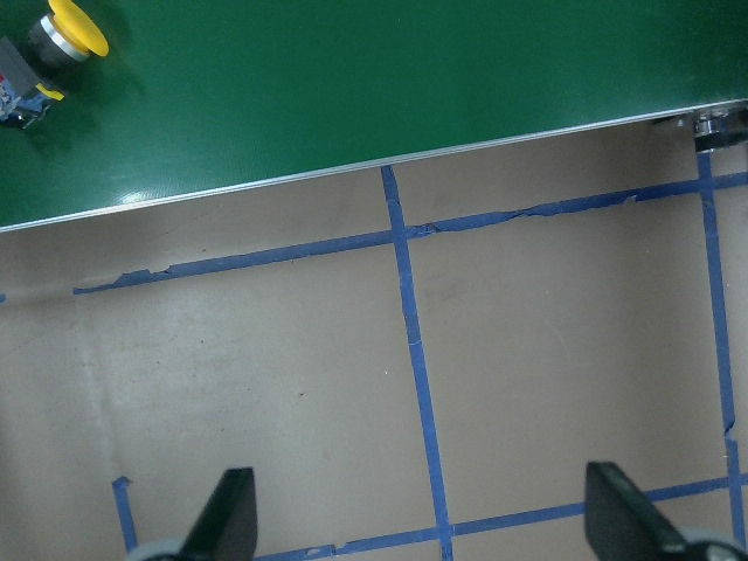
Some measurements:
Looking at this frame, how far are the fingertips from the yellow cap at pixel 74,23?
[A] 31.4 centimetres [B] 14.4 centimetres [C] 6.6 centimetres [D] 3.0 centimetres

A

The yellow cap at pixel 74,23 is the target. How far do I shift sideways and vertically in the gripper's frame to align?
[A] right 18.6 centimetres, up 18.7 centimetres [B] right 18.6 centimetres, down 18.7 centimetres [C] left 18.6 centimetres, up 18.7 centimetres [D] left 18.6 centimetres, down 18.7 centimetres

C

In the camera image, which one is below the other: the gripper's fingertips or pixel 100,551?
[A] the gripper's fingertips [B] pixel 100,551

B

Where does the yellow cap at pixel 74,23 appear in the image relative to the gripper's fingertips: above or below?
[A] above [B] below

A

